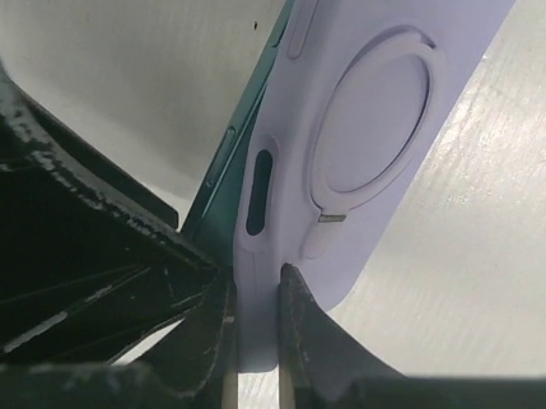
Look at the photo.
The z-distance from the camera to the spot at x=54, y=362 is 11.6cm.
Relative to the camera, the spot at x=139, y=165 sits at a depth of 19.3cm.
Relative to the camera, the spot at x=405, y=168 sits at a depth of 16.9cm.
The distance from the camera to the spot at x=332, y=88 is 12.2cm.
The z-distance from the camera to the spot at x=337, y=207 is 14.9cm.
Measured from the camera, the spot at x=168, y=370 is 7.5cm away.
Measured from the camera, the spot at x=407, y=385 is 3.3cm away.
